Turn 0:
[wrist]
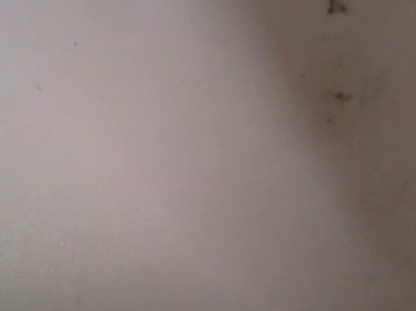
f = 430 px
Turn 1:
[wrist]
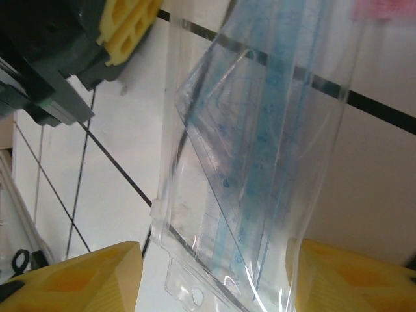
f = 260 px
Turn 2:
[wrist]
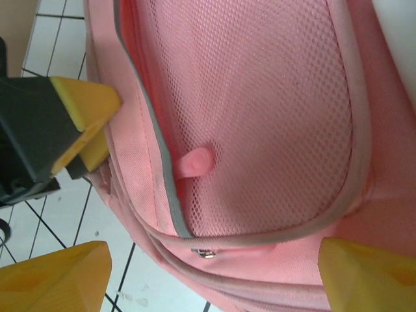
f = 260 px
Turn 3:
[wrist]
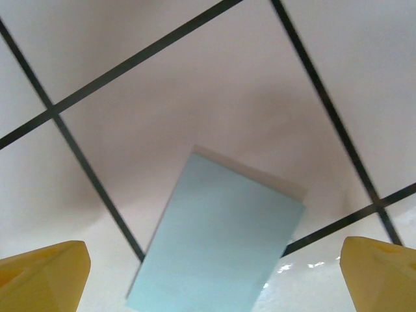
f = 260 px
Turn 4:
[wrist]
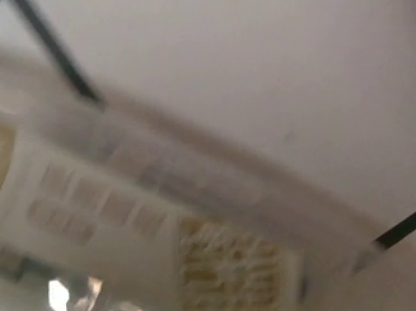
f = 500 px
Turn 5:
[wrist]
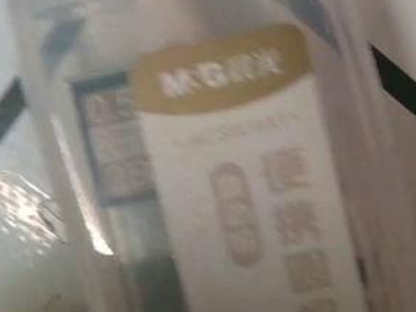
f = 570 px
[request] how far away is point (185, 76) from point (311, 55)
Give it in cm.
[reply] 1.6 cm
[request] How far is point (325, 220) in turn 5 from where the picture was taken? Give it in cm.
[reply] 7.1 cm
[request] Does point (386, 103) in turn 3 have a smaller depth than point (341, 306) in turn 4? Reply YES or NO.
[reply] YES
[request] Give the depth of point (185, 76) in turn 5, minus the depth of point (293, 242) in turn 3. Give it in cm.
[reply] -3.7 cm
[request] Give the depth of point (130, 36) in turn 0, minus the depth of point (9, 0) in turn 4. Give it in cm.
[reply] -4.3 cm
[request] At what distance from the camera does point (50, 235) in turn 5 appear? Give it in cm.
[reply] 9.5 cm
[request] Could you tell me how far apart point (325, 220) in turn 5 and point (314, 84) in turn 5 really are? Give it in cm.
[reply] 1.7 cm
